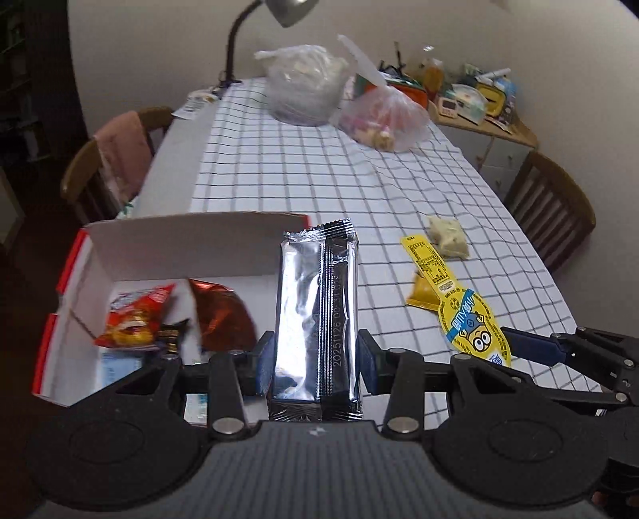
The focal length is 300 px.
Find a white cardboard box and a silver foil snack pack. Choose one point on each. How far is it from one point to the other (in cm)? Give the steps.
White cardboard box: at (231, 249), depth: about 35.3 cm
Silver foil snack pack: at (316, 377), depth: about 12.7 cm
Offset in the image plane: about 12.3 cm
Depth offset = 35.3 - 12.7 = 22.6 cm
Distance = sqrt(offset in the image plane^2 + depth offset^2) = sqrt(12.3^2 + 22.6^2) = 25.7 cm
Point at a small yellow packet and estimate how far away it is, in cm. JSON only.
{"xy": [467, 319], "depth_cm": 16.7}
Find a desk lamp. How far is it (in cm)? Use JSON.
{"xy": [287, 11], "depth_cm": 54.3}
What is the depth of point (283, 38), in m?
0.808
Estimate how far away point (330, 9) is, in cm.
74.6
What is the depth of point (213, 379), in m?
0.082
